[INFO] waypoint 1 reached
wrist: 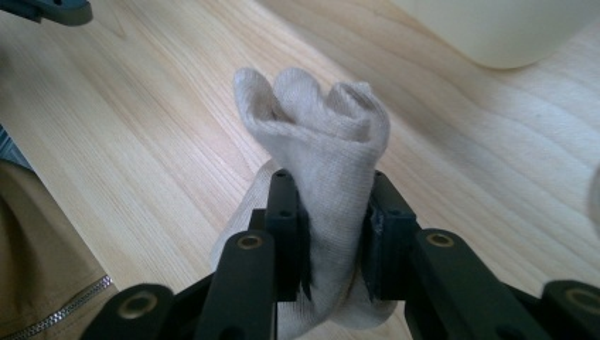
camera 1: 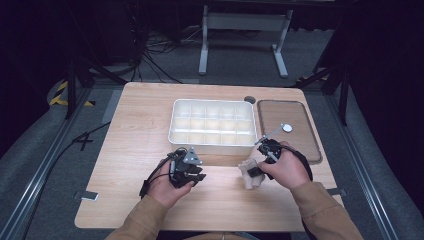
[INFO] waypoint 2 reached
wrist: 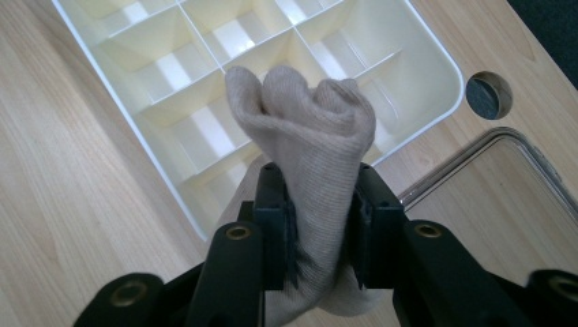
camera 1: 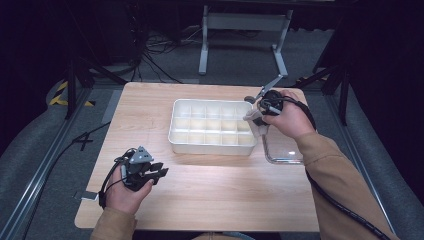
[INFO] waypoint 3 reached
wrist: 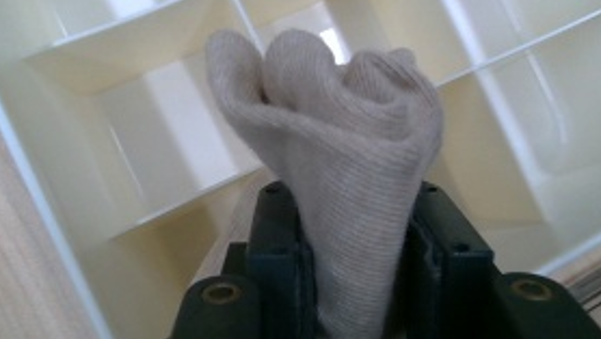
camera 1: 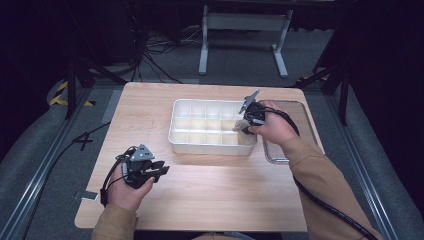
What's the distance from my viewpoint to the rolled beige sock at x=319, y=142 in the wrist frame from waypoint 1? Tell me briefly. Around 7.6cm.
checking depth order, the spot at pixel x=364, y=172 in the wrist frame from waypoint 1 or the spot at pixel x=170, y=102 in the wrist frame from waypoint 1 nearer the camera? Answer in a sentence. It looks like the spot at pixel x=364, y=172 in the wrist frame from waypoint 1 is nearer.
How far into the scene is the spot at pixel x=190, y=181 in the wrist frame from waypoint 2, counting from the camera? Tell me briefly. Around 20.3cm.
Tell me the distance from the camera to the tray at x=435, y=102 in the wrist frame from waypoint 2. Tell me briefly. 22.0cm.
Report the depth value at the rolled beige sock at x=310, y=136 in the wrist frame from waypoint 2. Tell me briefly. 7.6cm.
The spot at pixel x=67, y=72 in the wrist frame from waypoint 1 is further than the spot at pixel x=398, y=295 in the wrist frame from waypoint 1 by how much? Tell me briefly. Something like 15.3cm.
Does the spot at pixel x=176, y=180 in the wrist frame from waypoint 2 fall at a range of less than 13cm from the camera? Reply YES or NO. NO
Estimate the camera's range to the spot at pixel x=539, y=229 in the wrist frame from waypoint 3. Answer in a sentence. It's roughly 15.5cm from the lens.
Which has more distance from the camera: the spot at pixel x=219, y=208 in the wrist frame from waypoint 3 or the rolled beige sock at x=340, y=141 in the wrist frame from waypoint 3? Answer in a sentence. That's the spot at pixel x=219, y=208 in the wrist frame from waypoint 3.
